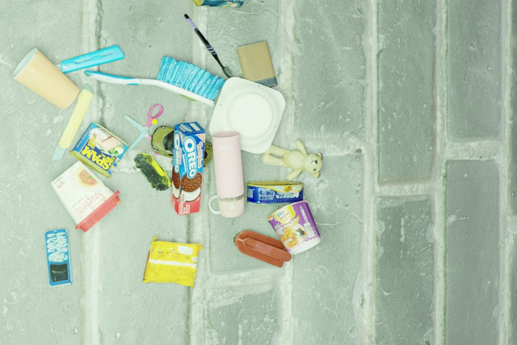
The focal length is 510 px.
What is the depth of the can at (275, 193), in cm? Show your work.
Opposite edges: (246, 192), (303, 192)
Real size ≈ 13.8 cm
Size in pixels = 303 − 246 = 57 px
Distance = focal length × real size / size in pixels = 510 × 13.8 / 57 = 123.5 cm
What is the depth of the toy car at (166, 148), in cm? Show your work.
Opposite edges: (151, 137), (212, 153)
Real size ≈ 14.6 cm
Size in pixels = √((212 − 151)² + (153 − 137)²) = 63 px
Distance = focal length × real size / size in pixels = 510 × 14.6 / 63 = 118.2 cm
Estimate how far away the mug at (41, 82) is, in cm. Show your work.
Opposite edges: (21, 60), (73, 101)
Real size ≈ 13.8 cm
Size in pixels = √((73 − 21)² + (101 − 60)²) = 66 px
Distance = focal length × real size / size in pixels = 510 × 13.8 / 66 = 106.6 cm
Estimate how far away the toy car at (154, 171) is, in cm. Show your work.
Opposite edges: (138, 153), (166, 189)
Real size ≈ 10.4 cm
Size in pixels = √((166 − 138)² + (189 − 153)²) = 46 px
Distance = focal length × real size / size in pixels = 510 × 10.4 / 46 = 115.3 cm
